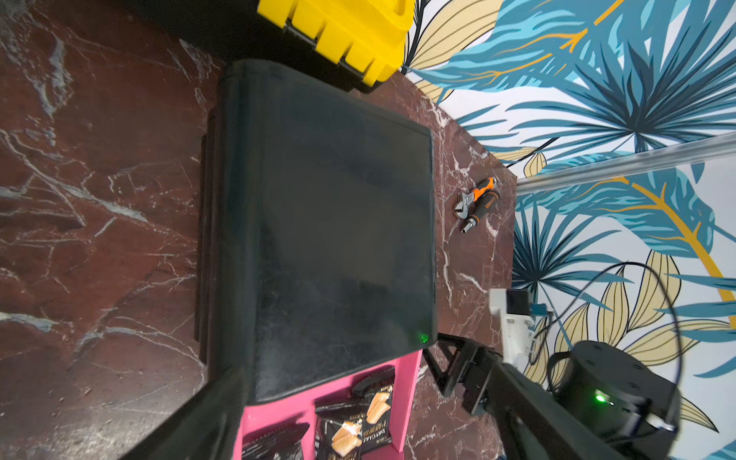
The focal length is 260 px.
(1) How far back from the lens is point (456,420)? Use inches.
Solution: 21.3 in.
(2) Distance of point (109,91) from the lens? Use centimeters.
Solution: 24.9 cm.
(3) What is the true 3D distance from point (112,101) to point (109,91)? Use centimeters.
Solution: 0.8 cm.
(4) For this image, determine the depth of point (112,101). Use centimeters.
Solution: 25.0 cm.
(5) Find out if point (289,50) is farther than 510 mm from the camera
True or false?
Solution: False.
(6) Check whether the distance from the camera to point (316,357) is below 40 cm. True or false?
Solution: True.
